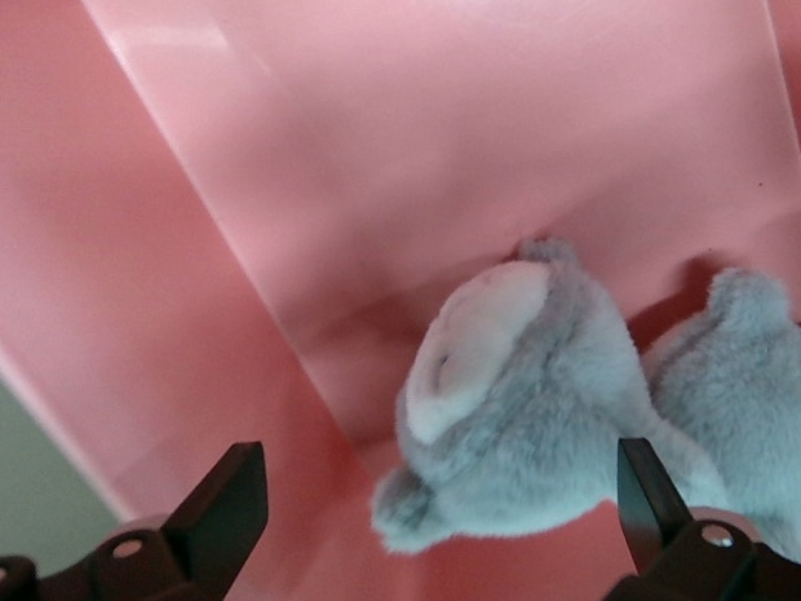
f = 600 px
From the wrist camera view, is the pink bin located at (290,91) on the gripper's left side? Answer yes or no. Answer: Yes
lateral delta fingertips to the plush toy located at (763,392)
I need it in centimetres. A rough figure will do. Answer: Best guess: 10 centimetres to the right.
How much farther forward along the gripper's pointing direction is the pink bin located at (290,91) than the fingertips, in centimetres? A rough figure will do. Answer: Estimated 7 centimetres.
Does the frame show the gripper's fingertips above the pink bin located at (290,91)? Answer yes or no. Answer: No.
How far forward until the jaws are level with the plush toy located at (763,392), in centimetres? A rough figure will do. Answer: 3 centimetres from the fingertips.
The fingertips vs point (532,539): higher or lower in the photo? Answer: In the photo, the fingertips appear higher than point (532,539).
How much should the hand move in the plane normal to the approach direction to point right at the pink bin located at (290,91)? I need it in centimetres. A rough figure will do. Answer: It's 6 centimetres to the left and 10 centimetres up.
